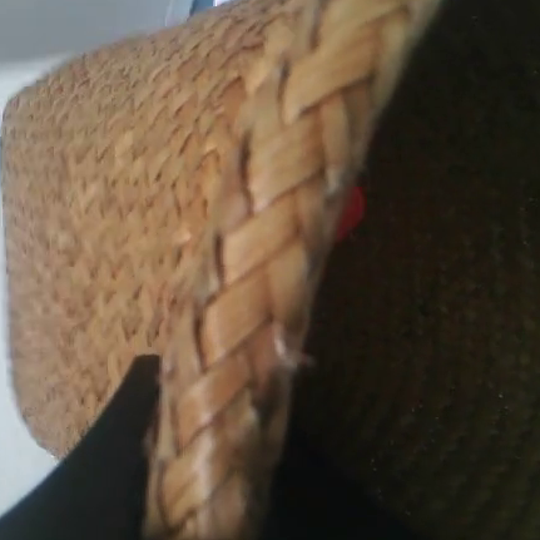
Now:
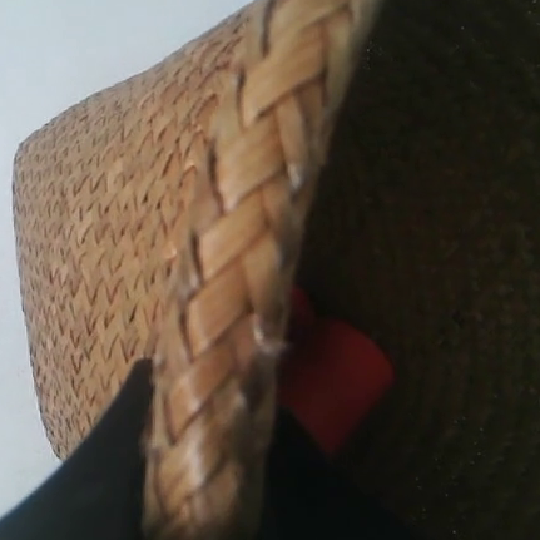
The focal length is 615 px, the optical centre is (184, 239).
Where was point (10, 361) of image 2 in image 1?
out of view
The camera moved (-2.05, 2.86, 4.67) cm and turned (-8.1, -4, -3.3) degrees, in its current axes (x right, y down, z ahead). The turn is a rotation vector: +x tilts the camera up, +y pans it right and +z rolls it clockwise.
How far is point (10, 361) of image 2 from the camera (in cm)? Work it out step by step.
Match in image 1: out of view, so can't triangulate
Depth ≈ 39.5 cm
